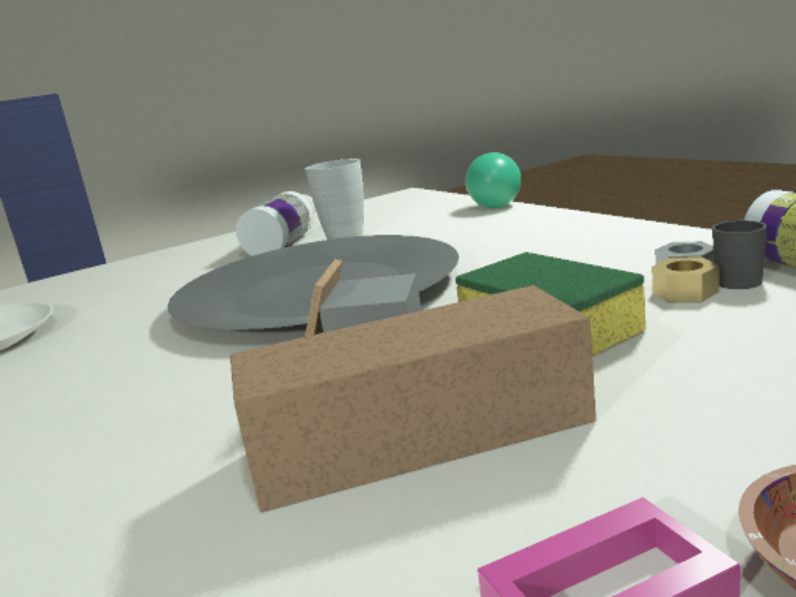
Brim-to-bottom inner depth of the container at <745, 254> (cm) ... 3.5 cm
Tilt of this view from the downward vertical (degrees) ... 72 deg
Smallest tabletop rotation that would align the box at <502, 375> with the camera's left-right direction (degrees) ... 15 deg
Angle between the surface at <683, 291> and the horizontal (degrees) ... 90 deg
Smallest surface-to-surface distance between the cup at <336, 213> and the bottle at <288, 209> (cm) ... 2.9 cm
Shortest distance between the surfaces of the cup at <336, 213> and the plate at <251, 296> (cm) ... 2.2 cm
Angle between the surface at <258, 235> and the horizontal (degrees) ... 90 deg
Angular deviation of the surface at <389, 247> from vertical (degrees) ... 77 deg
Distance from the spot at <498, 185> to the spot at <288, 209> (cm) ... 24.4 cm
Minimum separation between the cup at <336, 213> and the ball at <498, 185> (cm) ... 13.4 cm
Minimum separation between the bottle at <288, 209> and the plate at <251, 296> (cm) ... 2.7 cm
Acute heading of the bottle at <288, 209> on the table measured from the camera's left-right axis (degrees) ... 76 deg
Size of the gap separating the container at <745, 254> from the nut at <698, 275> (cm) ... 0.5 cm
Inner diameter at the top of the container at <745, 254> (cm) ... 3.1 cm
